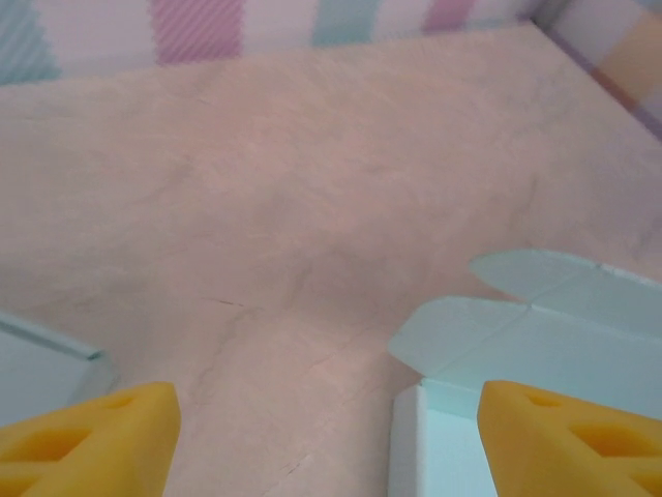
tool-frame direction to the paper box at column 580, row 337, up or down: down
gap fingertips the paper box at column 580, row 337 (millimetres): 142
